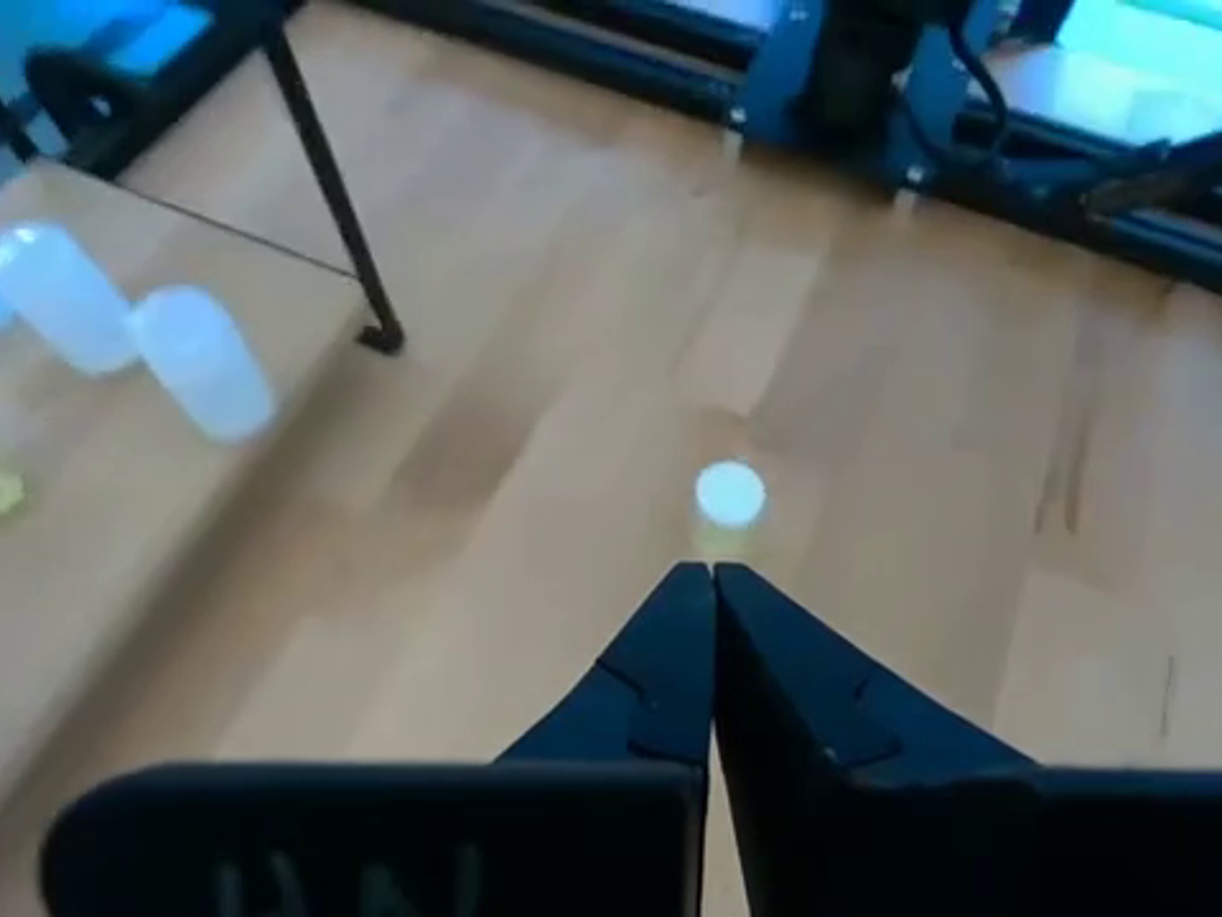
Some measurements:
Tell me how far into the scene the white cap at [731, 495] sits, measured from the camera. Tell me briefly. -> From where the picture was taken, the white cap at [731, 495] is about 12.5 inches away.
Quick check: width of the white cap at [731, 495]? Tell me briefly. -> Side to side, the width of the white cap at [731, 495] is about 1.0 inches.
